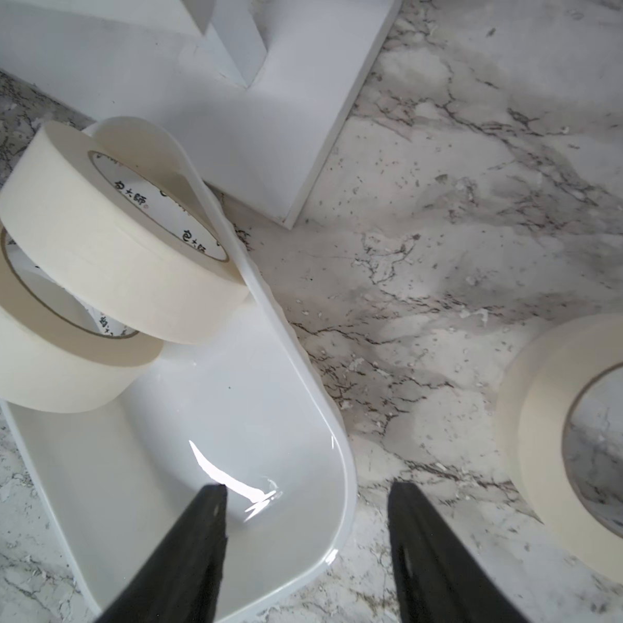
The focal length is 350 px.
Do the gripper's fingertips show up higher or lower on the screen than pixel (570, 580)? higher
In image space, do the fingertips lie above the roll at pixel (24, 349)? no
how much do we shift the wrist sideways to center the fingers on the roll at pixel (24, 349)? left by 0.109 meters
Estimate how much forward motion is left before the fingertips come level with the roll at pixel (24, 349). 0.054 meters
